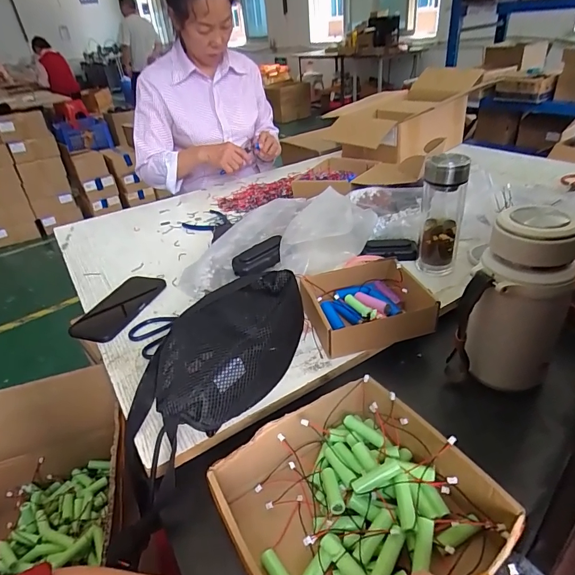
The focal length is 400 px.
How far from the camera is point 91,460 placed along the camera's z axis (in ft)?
2.381

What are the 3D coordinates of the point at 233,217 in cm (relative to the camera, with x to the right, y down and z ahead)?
(-13.3, -17.4, 99.0)

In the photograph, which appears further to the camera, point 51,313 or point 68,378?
point 51,313

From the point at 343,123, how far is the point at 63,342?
174.0 centimetres

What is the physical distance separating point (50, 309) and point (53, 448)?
1.928 meters

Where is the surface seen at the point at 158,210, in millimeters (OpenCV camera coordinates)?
(-350, -210, 1088)

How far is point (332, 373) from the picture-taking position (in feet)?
1.720

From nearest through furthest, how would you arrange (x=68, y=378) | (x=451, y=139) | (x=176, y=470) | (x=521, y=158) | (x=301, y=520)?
(x=301, y=520) < (x=176, y=470) < (x=68, y=378) < (x=521, y=158) < (x=451, y=139)

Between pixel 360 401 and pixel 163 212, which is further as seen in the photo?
pixel 163 212

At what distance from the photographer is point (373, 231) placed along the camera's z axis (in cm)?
73.8

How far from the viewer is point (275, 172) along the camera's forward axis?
1278 mm

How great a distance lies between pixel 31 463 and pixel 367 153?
1027 mm

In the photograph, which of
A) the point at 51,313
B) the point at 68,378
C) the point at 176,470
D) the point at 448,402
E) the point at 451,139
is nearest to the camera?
the point at 176,470

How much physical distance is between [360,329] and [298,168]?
918mm

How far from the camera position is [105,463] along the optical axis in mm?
733

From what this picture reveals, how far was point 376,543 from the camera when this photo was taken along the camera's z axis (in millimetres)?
345

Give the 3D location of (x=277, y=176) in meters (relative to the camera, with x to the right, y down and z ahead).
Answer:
(-0.032, -0.351, 1.263)

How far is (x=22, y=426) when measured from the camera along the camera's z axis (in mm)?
653

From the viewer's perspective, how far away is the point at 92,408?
668mm

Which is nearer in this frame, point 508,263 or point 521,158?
point 508,263

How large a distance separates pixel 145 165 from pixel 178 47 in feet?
1.344

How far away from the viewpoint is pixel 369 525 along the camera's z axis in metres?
0.367

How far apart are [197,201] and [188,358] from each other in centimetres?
72.6
